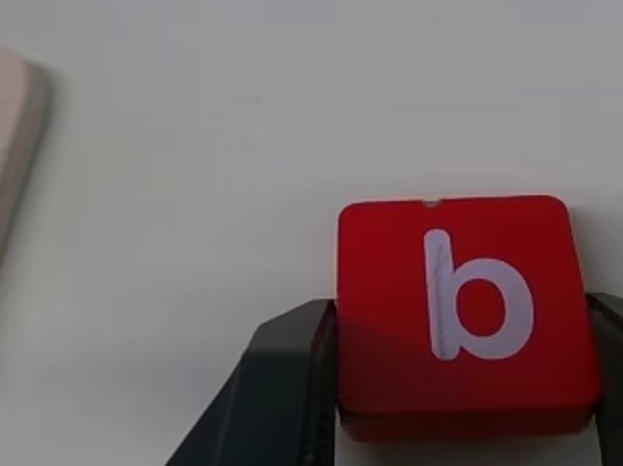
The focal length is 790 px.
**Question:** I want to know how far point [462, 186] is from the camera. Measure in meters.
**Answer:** 0.123 m

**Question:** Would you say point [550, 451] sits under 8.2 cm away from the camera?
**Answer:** Nope

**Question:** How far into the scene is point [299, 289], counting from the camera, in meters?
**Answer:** 0.120 m

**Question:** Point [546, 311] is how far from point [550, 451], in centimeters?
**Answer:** 2.5 cm

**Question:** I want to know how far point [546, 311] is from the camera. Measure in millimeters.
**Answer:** 93 mm

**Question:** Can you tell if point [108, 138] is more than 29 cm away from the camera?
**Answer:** Nope

